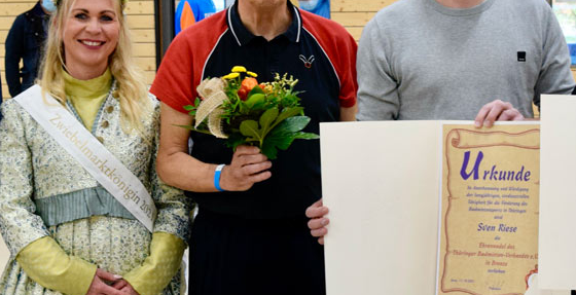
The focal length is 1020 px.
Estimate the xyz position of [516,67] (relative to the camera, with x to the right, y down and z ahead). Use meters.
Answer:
(0.60, -0.21, 2.63)

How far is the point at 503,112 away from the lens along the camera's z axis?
2.38 m

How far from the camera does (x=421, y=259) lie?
248cm

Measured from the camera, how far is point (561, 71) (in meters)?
2.68

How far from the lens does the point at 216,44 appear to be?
106 inches

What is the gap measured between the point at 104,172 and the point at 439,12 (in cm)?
97

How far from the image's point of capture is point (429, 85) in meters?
2.63

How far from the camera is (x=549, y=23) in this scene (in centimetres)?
272

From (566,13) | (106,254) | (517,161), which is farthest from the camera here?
(566,13)

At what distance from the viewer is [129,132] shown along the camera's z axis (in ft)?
9.16

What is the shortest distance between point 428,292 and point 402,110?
51cm

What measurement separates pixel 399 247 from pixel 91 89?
95 centimetres

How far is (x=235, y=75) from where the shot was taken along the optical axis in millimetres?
2401

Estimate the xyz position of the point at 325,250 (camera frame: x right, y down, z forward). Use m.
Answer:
(0.09, 0.25, 2.48)

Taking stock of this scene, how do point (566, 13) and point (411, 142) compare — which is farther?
point (566, 13)

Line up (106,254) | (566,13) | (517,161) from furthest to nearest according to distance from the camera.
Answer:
(566,13), (106,254), (517,161)

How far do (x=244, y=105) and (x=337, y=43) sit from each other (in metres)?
0.54

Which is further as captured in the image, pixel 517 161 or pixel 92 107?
pixel 92 107

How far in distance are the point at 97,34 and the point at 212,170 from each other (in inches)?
19.8

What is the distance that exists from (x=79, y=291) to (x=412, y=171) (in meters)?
0.92

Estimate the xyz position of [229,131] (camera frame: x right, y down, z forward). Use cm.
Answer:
(-13, -4, 242)

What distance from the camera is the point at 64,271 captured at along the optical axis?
8.79 ft
